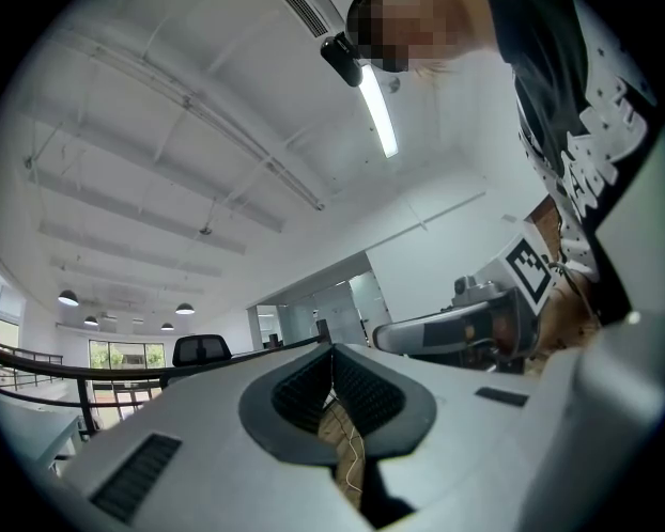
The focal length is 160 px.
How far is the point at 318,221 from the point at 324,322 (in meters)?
2.007

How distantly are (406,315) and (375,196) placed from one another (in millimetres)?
2119

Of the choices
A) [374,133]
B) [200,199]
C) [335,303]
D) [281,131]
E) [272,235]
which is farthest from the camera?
[335,303]

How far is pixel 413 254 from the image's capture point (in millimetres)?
2366

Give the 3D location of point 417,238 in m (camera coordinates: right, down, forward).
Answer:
(1.341, -0.427, 2.361)

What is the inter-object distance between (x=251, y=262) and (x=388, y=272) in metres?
3.433

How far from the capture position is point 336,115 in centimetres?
168.8

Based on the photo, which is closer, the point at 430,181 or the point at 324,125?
the point at 324,125

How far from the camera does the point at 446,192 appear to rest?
2.203 meters

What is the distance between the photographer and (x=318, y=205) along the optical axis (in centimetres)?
310.6

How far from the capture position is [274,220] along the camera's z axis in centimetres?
350.5

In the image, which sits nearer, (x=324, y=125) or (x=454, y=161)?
(x=324, y=125)

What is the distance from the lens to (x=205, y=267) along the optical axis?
4210 millimetres

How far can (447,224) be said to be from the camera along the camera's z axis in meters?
2.171

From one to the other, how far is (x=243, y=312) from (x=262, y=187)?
10.842ft

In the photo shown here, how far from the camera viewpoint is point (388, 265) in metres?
2.513

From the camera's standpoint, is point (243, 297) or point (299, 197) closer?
point (299, 197)

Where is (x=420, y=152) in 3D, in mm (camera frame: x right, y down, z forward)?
(1555, -1984, 2268)

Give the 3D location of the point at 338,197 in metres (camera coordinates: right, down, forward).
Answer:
(0.124, -1.406, 3.119)

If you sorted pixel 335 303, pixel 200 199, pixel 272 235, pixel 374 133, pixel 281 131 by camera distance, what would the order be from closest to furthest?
pixel 281 131, pixel 374 133, pixel 200 199, pixel 272 235, pixel 335 303

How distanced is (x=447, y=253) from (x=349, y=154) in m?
2.208

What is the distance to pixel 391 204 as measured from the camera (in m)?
2.600

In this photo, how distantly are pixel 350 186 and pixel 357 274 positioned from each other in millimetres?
2572
